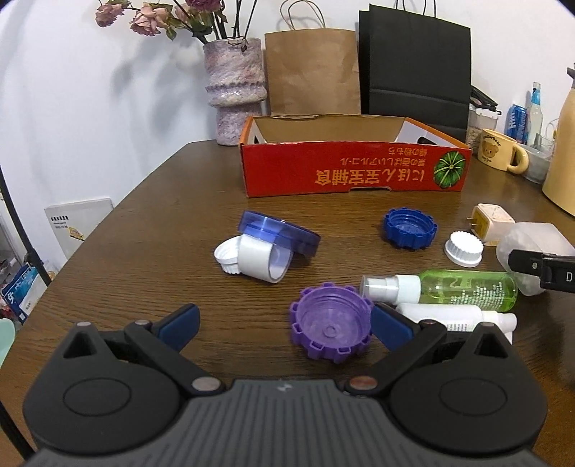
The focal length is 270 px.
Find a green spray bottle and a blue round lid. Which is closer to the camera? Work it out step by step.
Green spray bottle: pixel (449, 287), depth ≈ 15.8 cm
Blue round lid: pixel (284, 234), depth ≈ 18.9 cm
Compare the depths: 15.8 < 18.9
Closer to the camera: green spray bottle
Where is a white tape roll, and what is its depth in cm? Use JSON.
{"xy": [264, 262], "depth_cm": 18.6}
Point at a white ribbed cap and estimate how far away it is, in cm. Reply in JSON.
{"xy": [464, 248], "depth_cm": 20.9}
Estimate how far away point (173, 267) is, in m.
0.231
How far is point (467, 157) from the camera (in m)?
0.312
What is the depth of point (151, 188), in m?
0.390
